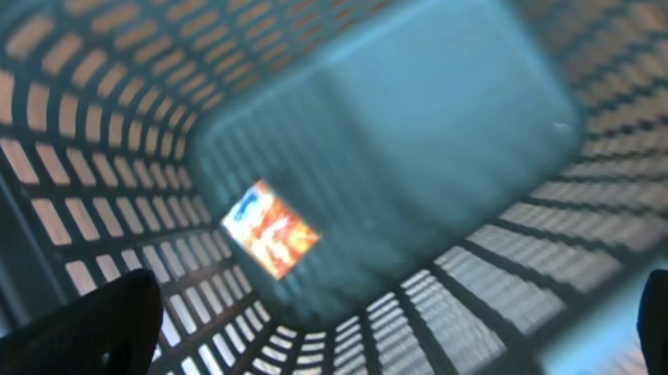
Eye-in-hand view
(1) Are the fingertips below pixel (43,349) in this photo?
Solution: no
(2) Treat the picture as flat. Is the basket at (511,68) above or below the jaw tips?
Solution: above
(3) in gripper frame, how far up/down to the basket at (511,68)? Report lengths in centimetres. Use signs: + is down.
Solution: 7.7
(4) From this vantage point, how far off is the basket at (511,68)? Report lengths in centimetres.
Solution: 48.3
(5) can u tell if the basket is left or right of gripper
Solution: right
